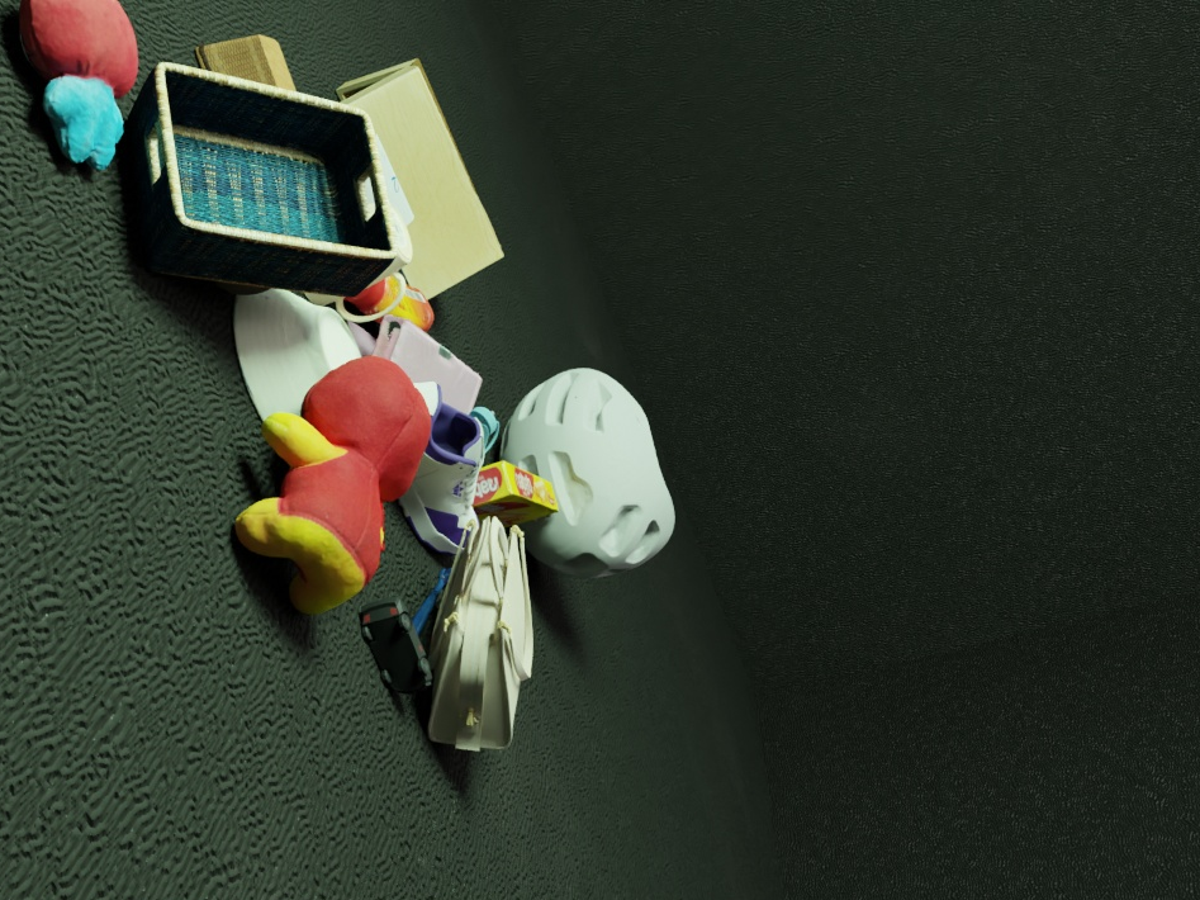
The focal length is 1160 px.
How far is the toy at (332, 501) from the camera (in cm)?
92.2
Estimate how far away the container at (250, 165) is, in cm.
90.1
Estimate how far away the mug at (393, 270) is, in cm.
114.3
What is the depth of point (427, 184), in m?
1.339
